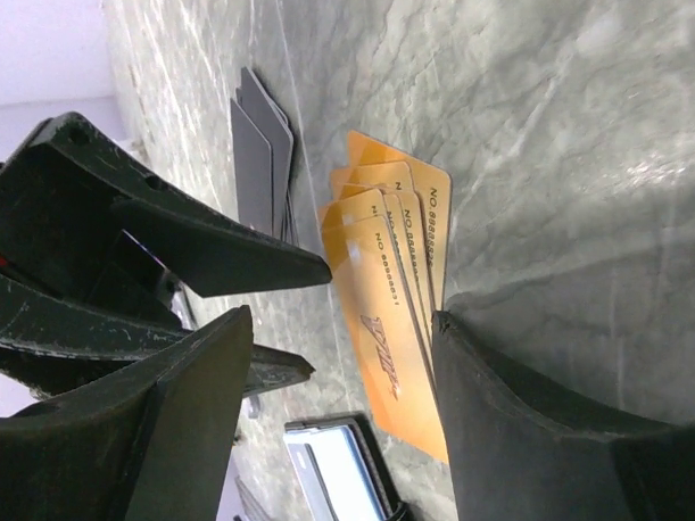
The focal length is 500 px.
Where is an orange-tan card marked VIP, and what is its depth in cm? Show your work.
Position in the image: (360, 251)
Edges: (352, 223), (419, 448)
Apparent span = sqrt((419 - 352)^2 + (448 - 223)^2) = 235 px
Actual span ≈ 8.9 cm
Depth = focal length * actual span / apparent span = 500 * 8.9 / 235 = 18.9 cm
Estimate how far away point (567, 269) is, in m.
0.105
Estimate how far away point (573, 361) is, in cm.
11.0
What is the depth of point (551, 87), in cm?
9.5
